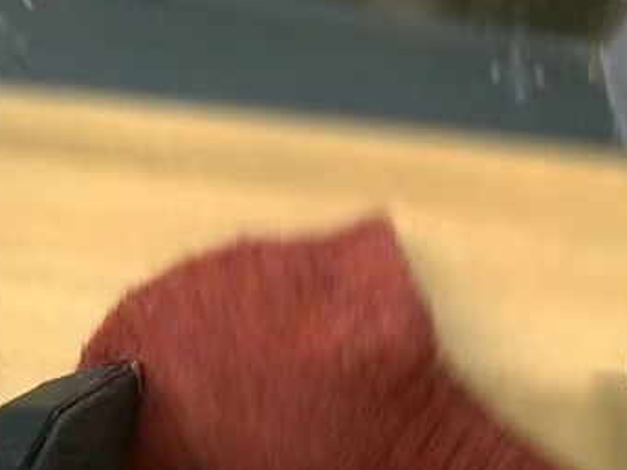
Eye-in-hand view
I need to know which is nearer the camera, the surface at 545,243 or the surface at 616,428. The surface at 616,428 is nearer the lens.
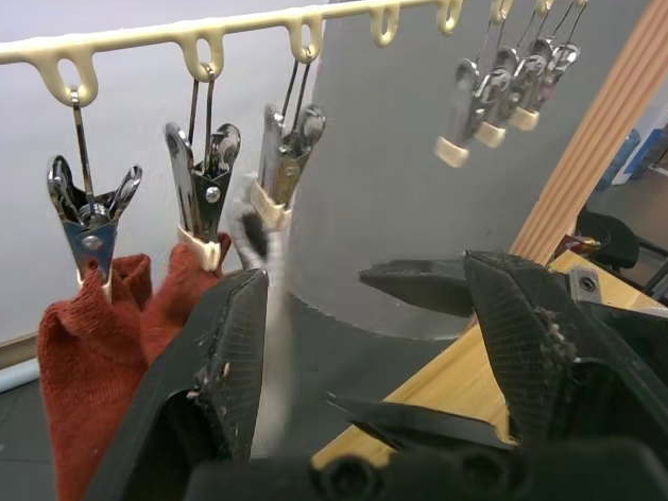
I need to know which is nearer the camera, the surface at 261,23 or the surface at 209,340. The surface at 209,340 is nearer the lens.
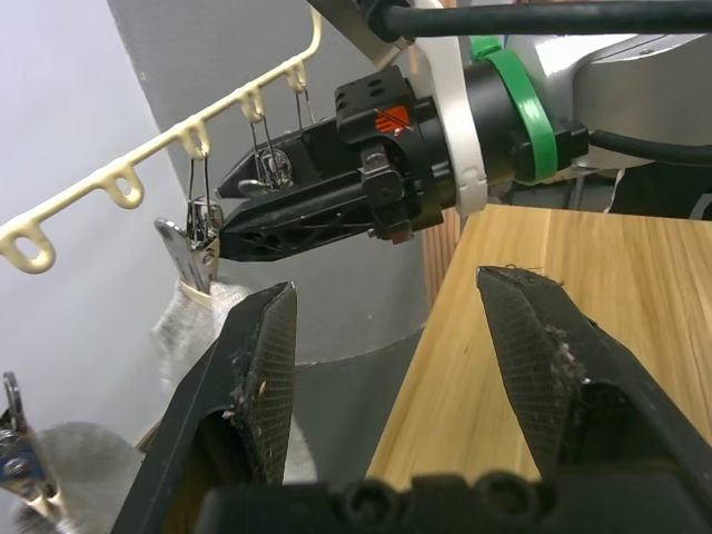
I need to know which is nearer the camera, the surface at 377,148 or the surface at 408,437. The surface at 377,148 is nearer the lens.
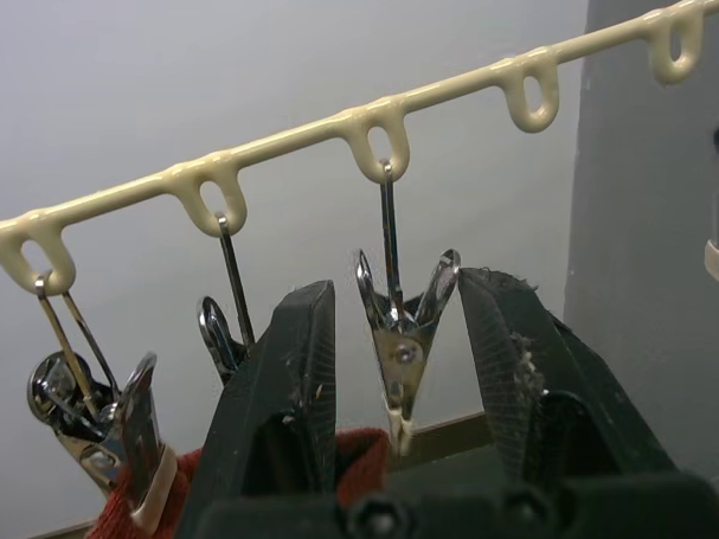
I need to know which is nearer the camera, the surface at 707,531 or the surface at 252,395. The surface at 707,531 is nearer the lens.
